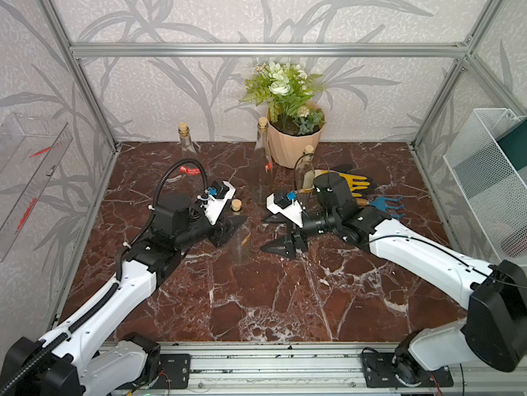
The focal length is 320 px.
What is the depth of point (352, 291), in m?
0.88
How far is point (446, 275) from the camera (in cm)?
47.3
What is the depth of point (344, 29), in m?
0.94
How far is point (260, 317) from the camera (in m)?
0.83
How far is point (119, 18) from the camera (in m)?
0.91
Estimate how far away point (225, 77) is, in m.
1.07
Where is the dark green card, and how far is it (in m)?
(526, 142), 0.739 m
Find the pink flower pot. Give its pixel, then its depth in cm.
(286, 150), 105.7 cm
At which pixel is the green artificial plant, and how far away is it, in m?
(289, 91), 0.964 m
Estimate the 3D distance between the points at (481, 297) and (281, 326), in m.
0.51
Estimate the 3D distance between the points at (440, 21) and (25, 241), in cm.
127.7
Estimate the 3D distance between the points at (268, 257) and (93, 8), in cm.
85.8
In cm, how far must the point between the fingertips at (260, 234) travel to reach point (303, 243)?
11.1
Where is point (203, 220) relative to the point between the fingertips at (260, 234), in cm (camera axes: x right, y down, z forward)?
-12.4, -4.1, -5.9
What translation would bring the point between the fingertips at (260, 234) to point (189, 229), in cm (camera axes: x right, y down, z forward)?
-14.9, -2.7, -8.1
